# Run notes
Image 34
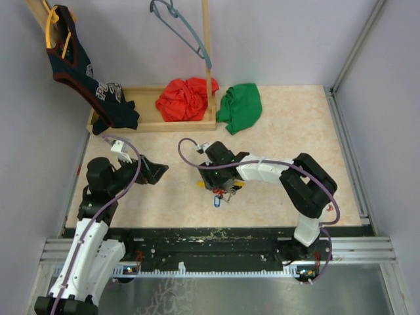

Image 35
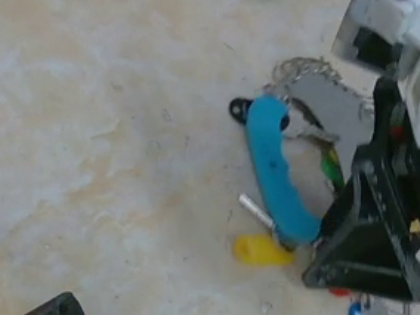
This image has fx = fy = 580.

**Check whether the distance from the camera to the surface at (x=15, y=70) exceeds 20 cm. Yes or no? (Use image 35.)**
yes

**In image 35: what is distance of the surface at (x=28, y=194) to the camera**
34.0 cm

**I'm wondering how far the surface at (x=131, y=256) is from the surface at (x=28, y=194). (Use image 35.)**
6.8 cm

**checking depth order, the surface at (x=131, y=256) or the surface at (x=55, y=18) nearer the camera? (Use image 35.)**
the surface at (x=131, y=256)

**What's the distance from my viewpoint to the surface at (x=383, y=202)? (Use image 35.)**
29.4 cm

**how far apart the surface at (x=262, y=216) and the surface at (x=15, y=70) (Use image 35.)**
18.3 cm

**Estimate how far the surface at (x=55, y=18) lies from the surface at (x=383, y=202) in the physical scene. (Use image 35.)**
24.9 cm

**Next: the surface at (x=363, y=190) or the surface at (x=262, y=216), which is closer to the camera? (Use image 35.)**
the surface at (x=363, y=190)

